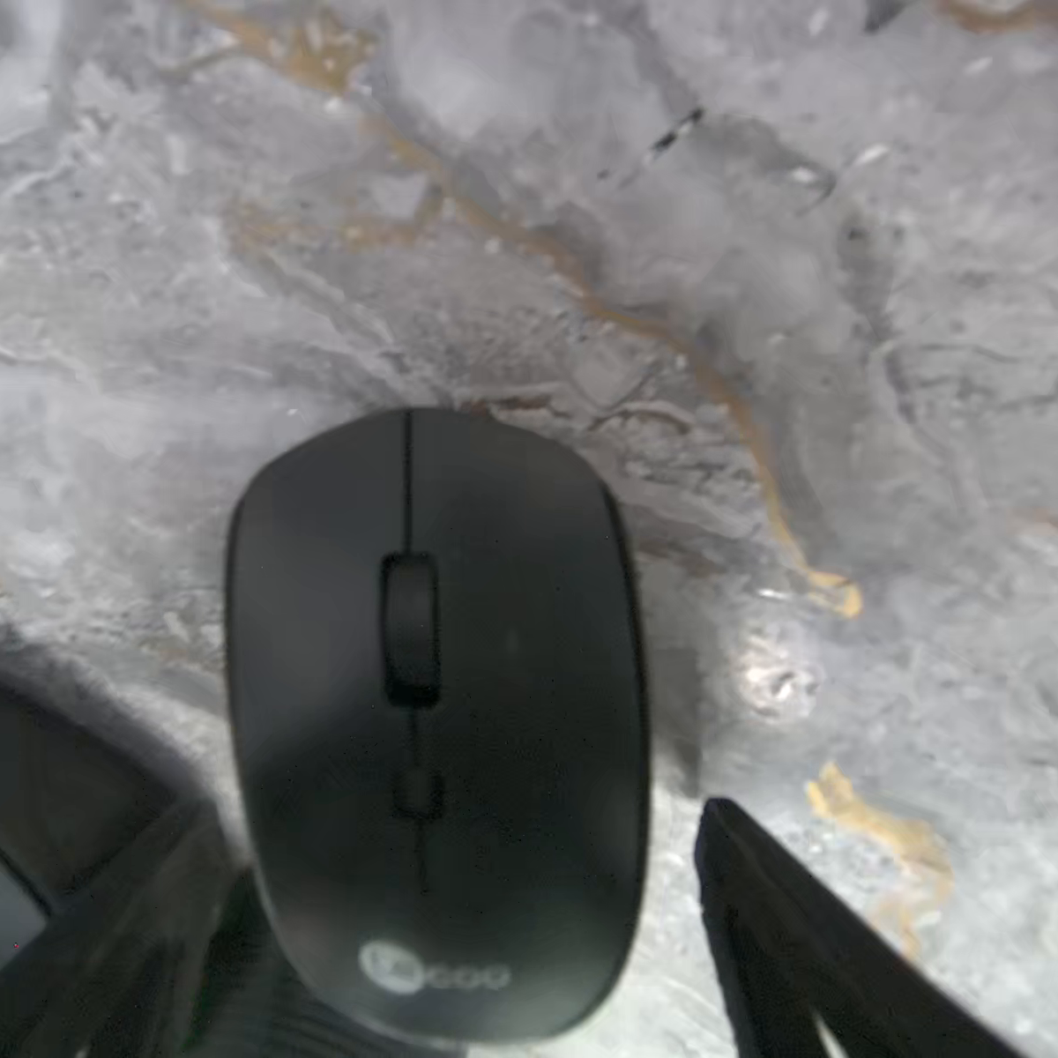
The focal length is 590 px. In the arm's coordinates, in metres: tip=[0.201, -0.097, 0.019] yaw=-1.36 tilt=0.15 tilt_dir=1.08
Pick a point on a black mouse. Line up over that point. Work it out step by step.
Black mouse: at (396, 901)
Going straight down, the gripper lands at: (461, 842)
Error right in the picture ≈ -0.006 m
Error up in the picture ≈ 0.011 m, ignoring height (the point only appears below the landing spot because of the viewpoint)
Picture right, in the arm's axes = (cos(yaw), sin(yaw)) = (cos(-1.36), sin(-1.36)) = (0.209, -0.978)
Picture up, in the arm's axes = (-sin(yaw), cos(yaw)) = (0.978, 0.209)
Move = error right × picture right + error up × picture up = -0.006 × (0.209, -0.978) + 0.011 × (0.978, 0.209) = (0.010, 0.008) m
Target = tip + move = (0.201, -0.097) + (0.010, 0.008) = (0.211, -0.089) m
Distance to move = √(0.010² + 0.008²) = 0.013 m
Lined up before moving (within 0.02 m)? 0.013 < 0.02, so yes
